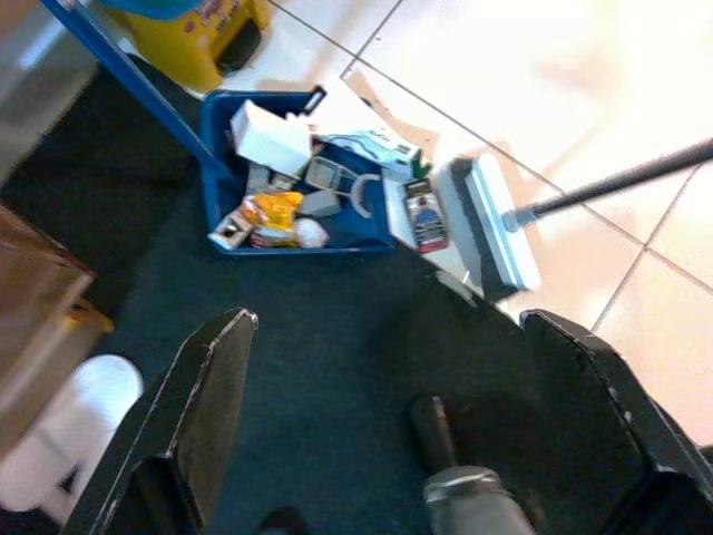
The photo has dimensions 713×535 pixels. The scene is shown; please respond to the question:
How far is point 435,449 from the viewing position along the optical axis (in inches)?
26.39

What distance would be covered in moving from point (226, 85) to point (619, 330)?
786mm

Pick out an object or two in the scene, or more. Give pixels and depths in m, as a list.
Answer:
- small packet (425, 215): 0.743 m
- white box (270, 136): 0.672 m
- blue dustpan (295, 242): 0.702 m
- yellow wrapper (272, 211): 0.651 m

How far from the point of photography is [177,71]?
73.1 centimetres

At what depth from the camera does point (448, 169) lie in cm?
78.7

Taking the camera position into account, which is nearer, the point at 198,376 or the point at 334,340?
the point at 198,376

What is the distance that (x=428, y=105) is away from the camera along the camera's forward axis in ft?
2.650

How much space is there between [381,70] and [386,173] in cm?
20.1

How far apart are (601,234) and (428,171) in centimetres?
32.2

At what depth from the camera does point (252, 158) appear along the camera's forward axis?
2.222ft

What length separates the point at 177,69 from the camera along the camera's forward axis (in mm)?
727

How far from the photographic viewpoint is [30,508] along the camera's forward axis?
0.649m

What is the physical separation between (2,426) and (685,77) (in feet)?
4.135

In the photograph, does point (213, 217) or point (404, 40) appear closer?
point (213, 217)

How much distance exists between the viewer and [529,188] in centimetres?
79.2

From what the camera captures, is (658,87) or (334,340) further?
(658,87)

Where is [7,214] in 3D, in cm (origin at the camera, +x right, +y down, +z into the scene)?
(-45.9, -6.0, 58.6)

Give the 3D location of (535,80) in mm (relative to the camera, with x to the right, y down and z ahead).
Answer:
(322, -332, 833)
